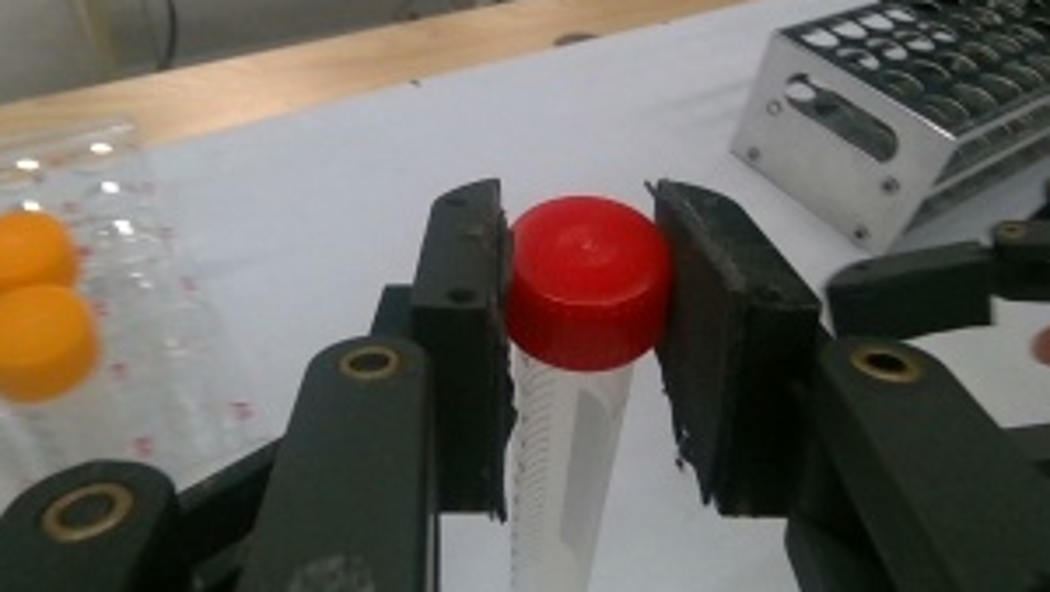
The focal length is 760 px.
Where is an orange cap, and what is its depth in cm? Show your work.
Position in the image: (33, 327)
Opposite edges: (14, 293), (63, 390)
Apparent span = √((63 − 14)² + (390 − 293)²) = 109 px
Real span ≈ 2.1 cm
Distance = focal length × real span ÷ apparent span = 760 × 2.1 ÷ 109 = 14.6 cm
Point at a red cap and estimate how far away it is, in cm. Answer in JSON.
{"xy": [589, 264], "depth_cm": 9.9}
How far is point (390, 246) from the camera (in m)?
0.340
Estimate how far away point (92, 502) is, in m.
0.059
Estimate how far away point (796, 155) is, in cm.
38.8
